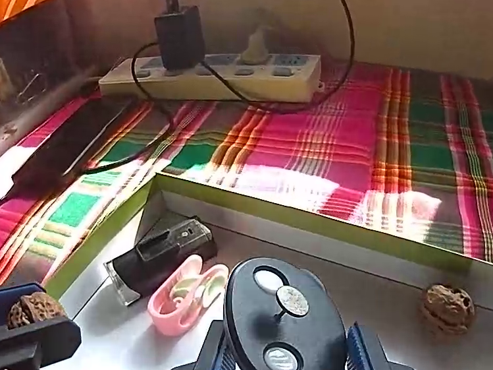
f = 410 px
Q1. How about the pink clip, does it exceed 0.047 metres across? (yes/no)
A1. no

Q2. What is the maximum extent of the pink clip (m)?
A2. 0.048 metres

